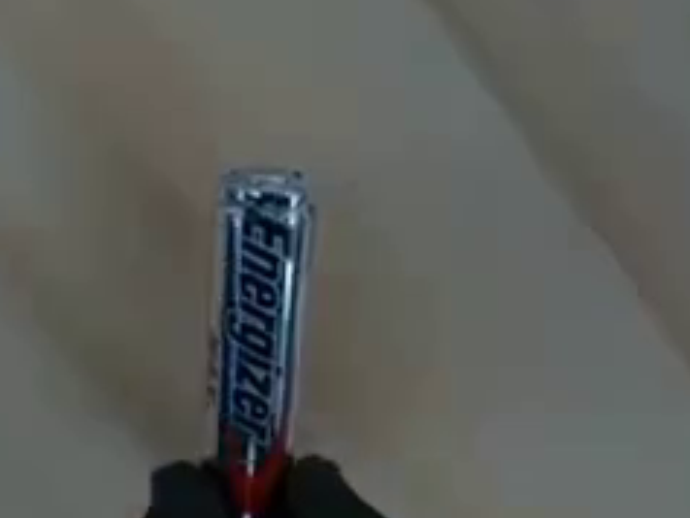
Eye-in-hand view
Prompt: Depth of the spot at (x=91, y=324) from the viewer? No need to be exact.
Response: 0.11 m

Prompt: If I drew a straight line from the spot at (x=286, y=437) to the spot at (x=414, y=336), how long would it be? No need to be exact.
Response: 0.02 m

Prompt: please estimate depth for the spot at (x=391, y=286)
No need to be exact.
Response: 0.11 m

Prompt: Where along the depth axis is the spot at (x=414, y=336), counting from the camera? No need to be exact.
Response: 0.11 m

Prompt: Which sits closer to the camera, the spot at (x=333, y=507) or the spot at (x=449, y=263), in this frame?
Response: The spot at (x=333, y=507)

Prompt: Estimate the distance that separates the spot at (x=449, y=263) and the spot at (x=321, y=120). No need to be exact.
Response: 0.02 m

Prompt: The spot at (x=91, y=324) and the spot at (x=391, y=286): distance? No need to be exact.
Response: 0.03 m

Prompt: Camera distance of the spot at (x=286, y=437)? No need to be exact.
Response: 0.10 m

